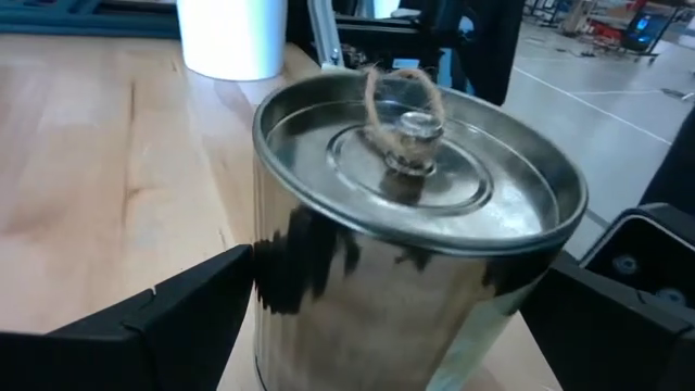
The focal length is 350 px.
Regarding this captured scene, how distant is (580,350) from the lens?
0.08m

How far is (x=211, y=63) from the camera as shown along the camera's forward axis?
312 millimetres

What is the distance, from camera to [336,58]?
0.40 meters

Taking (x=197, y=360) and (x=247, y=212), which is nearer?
(x=197, y=360)

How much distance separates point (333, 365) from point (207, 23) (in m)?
0.30

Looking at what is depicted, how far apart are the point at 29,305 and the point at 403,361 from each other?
143mm

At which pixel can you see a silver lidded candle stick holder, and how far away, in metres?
(434, 261), 0.061 metres

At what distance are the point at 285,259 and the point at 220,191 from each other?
5.46 inches

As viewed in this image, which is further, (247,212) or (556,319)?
(247,212)

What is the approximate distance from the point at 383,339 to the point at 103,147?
0.22 meters

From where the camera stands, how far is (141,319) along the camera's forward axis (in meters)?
0.06

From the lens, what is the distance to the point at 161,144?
226 millimetres

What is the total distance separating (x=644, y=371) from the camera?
0.06m

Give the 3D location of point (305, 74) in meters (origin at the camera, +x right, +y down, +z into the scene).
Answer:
(-0.047, -0.131, 0.368)

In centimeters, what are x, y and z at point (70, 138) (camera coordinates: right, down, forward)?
(-17.3, -3.8, 21.4)

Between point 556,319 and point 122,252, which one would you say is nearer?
point 556,319

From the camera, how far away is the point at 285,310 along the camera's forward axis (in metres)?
0.08

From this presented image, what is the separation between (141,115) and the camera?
0.25 m

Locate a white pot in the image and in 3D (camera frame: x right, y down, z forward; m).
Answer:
[231, 39], at (-0.103, -0.139, 0.303)
